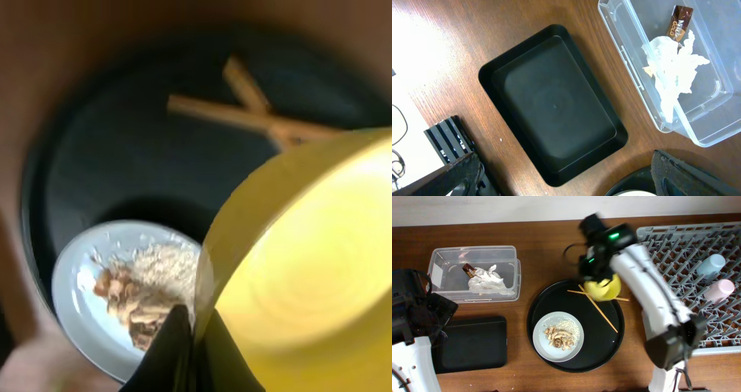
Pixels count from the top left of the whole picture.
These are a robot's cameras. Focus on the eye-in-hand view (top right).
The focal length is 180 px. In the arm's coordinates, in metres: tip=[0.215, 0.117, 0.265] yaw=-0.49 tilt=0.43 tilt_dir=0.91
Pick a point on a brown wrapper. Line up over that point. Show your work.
Brown wrapper: pixel (679, 24)
Spot straight below the gripper: (556, 110)
Error right in the image ≈ 0.248 m
Error up in the image ≈ 0.177 m
Image right, in the arm's axes = (cos(yaw), sin(yaw)) = (cos(-0.49), sin(-0.49)) = (0.882, -0.471)
Image up, in the arm's axes = (-sin(yaw), cos(yaw)) = (0.471, 0.882)
Move = error right × image right + error up × image up = 0.248 × (0.882, -0.471) + 0.177 × (0.471, 0.882) = (0.302, 0.039) m
Target = tip + move = (0.215, 0.117) + (0.302, 0.039) = (0.517, 0.156) m
Length of the move = √(0.302² + 0.039²) = 0.305 m
Already lined up (within 0.02 m)? 0.305 ≥ 0.02, so no
